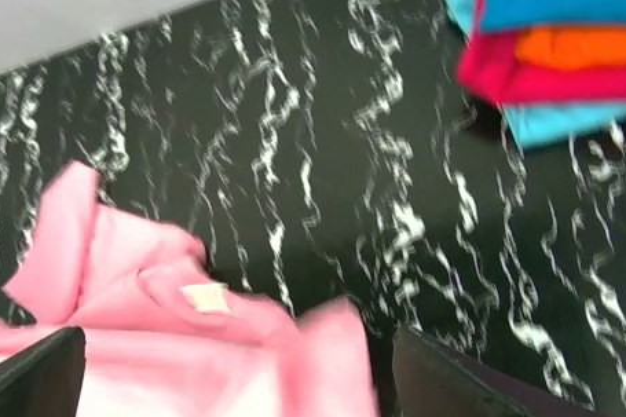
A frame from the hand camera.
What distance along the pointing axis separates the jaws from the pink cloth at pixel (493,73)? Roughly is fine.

About 33 centimeters

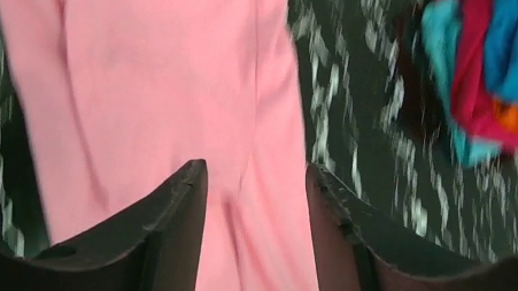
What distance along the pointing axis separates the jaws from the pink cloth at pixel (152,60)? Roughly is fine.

About 18 centimeters

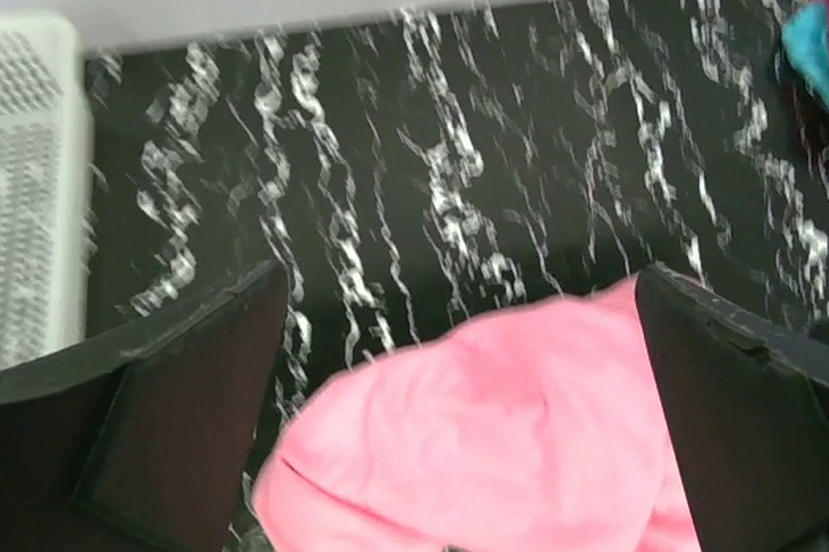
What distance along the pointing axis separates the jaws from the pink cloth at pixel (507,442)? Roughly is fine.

About 8 centimeters

